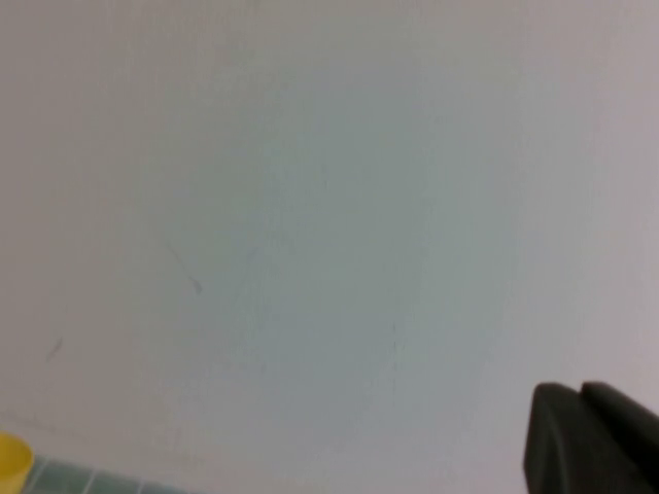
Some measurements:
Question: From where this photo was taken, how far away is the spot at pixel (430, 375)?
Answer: 547 mm

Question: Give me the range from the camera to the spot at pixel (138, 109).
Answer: 502 mm

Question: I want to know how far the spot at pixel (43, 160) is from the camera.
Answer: 516 mm

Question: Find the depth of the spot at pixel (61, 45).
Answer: 493 mm

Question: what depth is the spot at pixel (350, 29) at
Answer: 478 mm

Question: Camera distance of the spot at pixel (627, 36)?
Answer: 471 mm

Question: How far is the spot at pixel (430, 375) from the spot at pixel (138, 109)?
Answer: 332 mm

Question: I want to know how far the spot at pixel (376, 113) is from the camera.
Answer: 492 mm

